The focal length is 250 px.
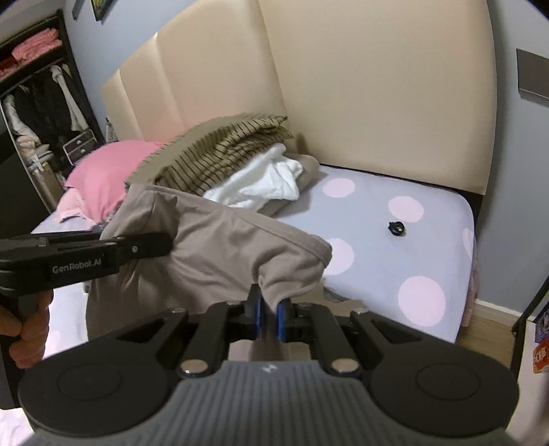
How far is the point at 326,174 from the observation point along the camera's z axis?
0.626 meters

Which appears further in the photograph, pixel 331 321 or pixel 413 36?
pixel 413 36

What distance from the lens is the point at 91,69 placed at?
1438mm

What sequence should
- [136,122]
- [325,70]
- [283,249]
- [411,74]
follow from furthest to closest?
[136,122], [325,70], [411,74], [283,249]

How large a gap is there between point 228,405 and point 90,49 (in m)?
2.368

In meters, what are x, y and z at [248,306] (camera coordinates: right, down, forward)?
(-0.009, 0.031, 0.103)

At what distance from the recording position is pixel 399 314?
0.303 meters

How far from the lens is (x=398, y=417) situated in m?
0.038

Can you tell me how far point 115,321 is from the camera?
0.180 m

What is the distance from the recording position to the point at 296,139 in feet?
2.198

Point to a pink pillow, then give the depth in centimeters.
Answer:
(103, 172), 71.6 centimeters

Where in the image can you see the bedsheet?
(412, 247)

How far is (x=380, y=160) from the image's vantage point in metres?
0.547

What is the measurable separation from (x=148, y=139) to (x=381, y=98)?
119.9 centimetres

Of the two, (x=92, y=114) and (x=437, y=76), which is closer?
(x=437, y=76)

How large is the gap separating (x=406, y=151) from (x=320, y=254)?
0.478 m

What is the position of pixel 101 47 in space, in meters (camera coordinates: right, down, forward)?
(-1.173, -1.278, 1.148)

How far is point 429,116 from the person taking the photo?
404 mm

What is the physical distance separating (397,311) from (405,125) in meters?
0.377
